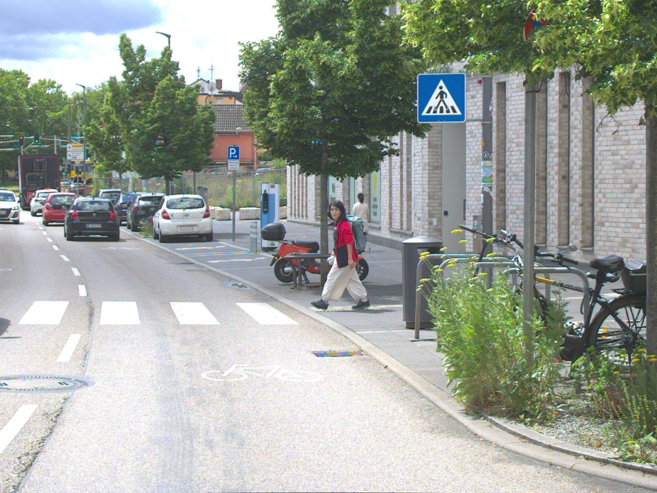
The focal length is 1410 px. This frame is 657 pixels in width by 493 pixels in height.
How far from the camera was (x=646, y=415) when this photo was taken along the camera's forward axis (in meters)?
8.22

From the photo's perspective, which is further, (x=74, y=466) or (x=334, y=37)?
(x=334, y=37)

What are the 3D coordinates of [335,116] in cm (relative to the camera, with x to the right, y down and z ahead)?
(12, -214, 2327)

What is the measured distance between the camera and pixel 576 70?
318 inches

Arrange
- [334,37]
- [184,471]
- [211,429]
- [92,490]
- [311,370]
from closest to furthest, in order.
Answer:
[92,490]
[184,471]
[211,429]
[311,370]
[334,37]

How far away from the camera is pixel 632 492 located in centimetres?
765

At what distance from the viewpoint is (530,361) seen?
967 centimetres

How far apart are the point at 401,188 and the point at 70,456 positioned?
2973 centimetres

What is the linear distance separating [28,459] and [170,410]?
205cm

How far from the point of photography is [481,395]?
394 inches

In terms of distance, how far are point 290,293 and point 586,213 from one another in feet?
20.6

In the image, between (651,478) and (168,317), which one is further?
(168,317)

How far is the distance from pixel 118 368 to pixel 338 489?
5.73 metres

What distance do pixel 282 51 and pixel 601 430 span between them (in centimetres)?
1603

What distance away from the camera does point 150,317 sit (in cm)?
1850

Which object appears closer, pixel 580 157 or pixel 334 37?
pixel 334 37

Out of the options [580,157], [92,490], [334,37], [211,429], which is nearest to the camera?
[92,490]

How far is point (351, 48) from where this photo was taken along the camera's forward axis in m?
25.1

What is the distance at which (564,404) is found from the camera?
9789mm

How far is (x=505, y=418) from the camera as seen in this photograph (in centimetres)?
973

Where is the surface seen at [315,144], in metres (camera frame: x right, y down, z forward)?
(-0.23, -1.82, 25.28)

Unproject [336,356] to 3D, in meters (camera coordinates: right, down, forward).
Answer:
(0.08, 1.12, 14.38)

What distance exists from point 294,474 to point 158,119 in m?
41.4
